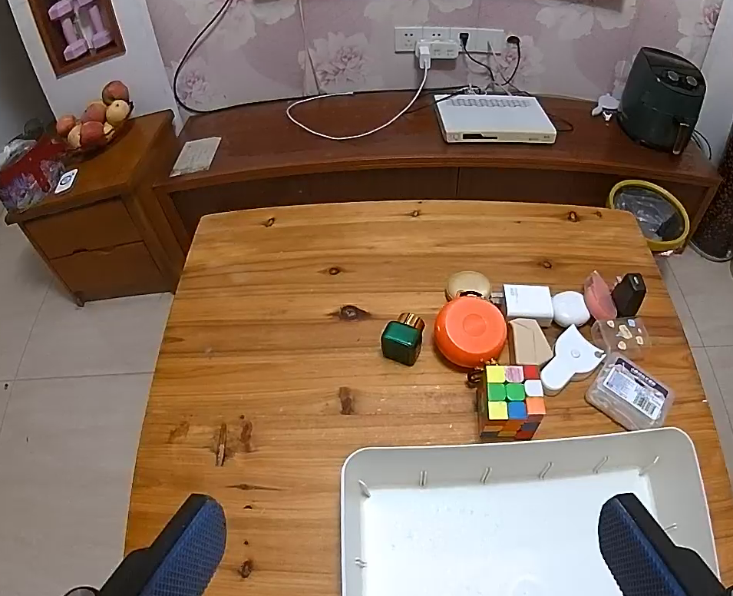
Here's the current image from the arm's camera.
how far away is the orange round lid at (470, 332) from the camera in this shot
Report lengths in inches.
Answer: roughly 18.4 in
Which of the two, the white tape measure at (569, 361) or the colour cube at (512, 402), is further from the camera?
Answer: the white tape measure
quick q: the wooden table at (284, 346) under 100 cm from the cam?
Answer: yes
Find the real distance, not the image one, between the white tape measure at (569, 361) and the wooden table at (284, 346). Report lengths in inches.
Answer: roughly 12.3 in
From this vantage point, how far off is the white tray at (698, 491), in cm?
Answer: roughly 30.4 cm
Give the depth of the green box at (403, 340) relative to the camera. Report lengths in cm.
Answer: roughly 47.1 cm
